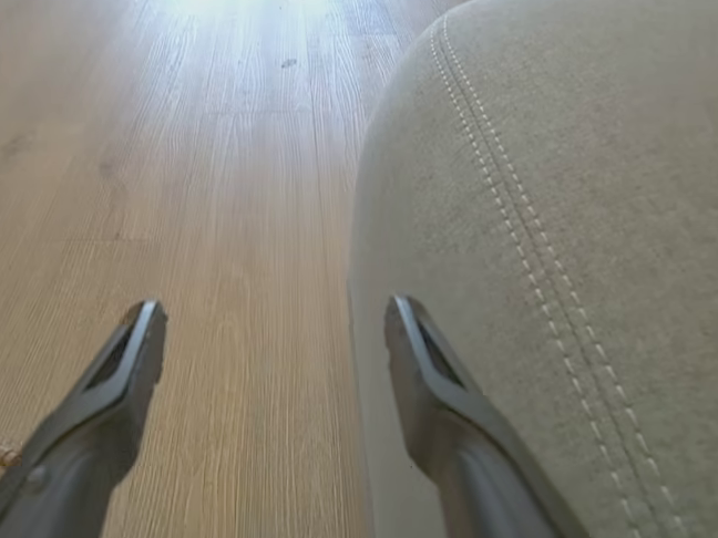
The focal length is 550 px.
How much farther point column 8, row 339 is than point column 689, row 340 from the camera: 374 mm.
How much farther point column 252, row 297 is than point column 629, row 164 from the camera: 398 mm.
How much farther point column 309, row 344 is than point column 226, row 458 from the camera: 89 mm.
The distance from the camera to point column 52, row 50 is 974 mm.
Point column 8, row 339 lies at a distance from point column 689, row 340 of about 584 mm.
